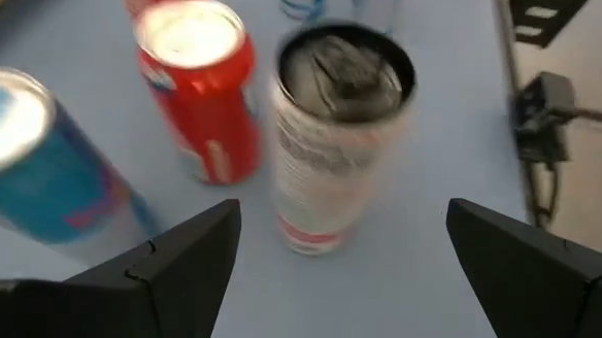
Input: To give the white can at 329,151 more sideways clearance from the red can at 197,55, which way should the white can at 329,151 be slid in the image, right or left?
Output: right
Input: From the camera's view, which side of the blue-tabbed can at 57,195 should I push, left or right, to slide it toward the red can at 197,55?
Output: left
Input: Would pushing the white can at 329,151 away from the blue-tabbed can at 57,195 send it rightward in this image?
Output: yes
Input: Scanning the photo bottom row first and moving up, which gets encountered earlier, the white can at 329,151 or the red can at 197,55?
Output: the white can
Input: To drag a selection box from the center of the blue-tabbed can at 57,195 to the center of the red can at 197,55 in top-origin pixel coordinates, would the y displacement be negative or positive?
Output: negative
